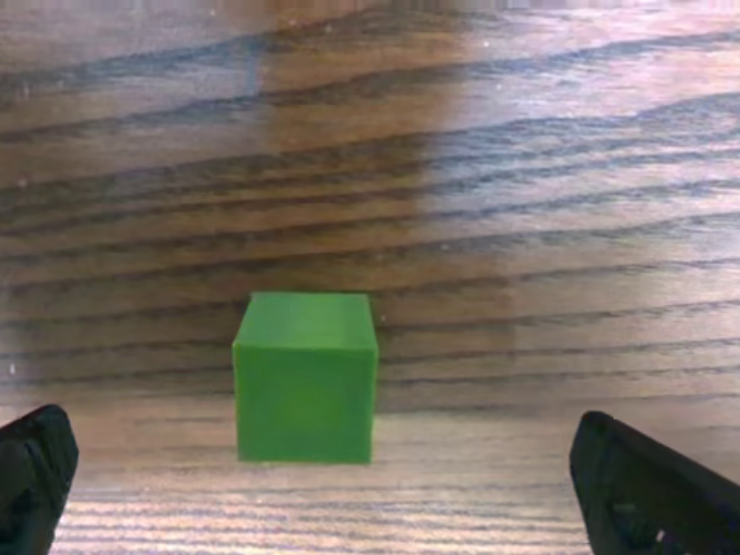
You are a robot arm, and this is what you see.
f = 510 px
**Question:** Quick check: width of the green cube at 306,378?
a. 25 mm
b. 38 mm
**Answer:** a

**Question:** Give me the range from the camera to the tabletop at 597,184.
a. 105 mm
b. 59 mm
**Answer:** a

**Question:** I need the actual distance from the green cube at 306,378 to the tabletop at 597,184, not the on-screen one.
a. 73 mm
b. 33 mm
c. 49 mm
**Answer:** a

